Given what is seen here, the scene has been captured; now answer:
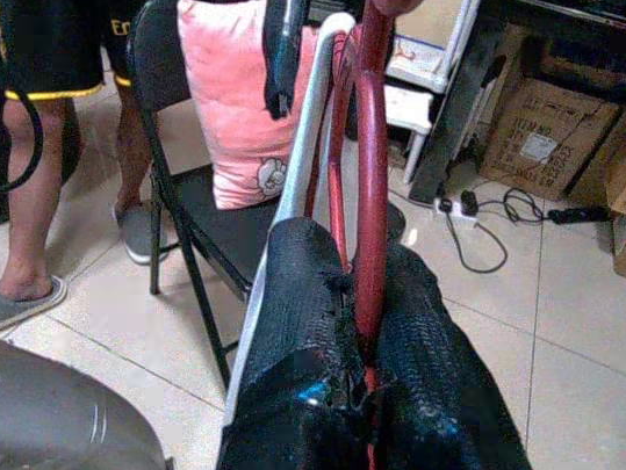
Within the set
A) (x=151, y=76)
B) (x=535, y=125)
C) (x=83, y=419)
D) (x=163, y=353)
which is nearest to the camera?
(x=83, y=419)

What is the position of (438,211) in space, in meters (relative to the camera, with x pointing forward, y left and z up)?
(1.409, -0.379, 0.071)

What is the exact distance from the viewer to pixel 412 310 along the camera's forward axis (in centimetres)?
6.7

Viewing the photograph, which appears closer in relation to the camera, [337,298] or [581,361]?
[337,298]

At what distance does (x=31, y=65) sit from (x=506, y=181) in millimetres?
1373

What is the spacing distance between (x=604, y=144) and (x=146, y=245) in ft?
4.426

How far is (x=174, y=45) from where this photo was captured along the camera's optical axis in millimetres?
769

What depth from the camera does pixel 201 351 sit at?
1.050m

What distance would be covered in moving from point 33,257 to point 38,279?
0.058 m

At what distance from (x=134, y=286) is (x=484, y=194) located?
109.0 cm

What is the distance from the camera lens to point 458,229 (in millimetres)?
1376

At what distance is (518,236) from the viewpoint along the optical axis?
4.528 ft

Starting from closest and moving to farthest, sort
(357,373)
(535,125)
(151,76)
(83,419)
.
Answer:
(357,373) < (83,419) < (151,76) < (535,125)

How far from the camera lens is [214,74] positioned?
2.423 ft

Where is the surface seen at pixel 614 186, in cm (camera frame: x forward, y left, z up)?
(125.5, -81.7, 13.2)

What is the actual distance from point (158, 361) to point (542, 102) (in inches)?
50.98

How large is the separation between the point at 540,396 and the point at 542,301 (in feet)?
0.896

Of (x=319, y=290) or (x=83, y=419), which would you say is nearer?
(x=319, y=290)

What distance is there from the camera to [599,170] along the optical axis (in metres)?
1.419

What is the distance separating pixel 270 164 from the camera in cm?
84.8

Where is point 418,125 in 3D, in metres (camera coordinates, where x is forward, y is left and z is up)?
(1.390, -0.317, 0.328)

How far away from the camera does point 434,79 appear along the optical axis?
1.509 meters
